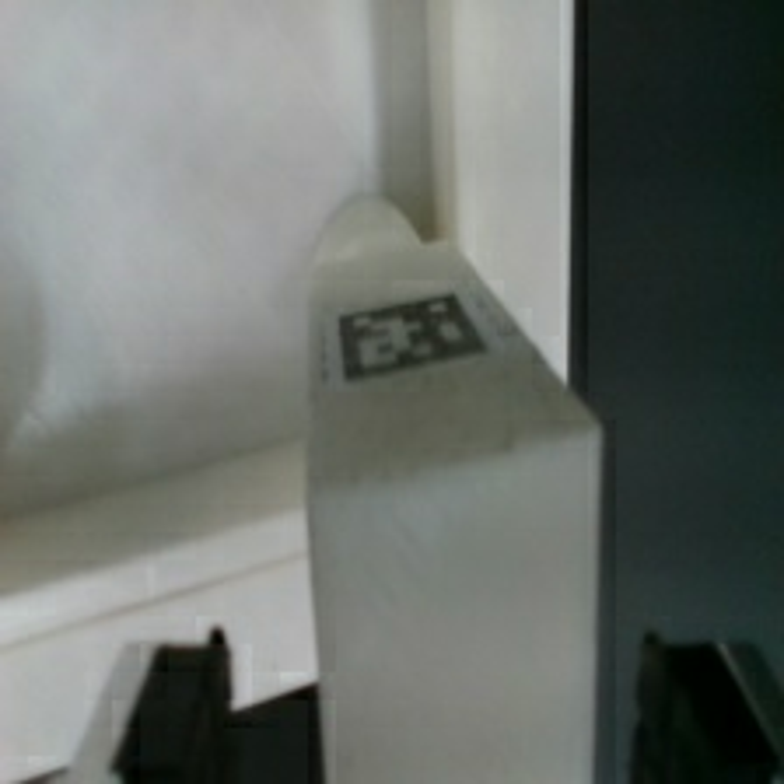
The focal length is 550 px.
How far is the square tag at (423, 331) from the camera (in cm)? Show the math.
Physical size ~ 2.1 cm
Opposite edges: (340, 349), (470, 321)
Apparent size = sqrt((470 - 340)**2 + (349 - 321)**2) = 133 px
Depth = focal length * physical size / apparent size = 550 * 2.1 / 133 = 8.7 cm
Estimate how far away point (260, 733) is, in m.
0.174
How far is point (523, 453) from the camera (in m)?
0.062
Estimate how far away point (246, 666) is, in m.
0.137
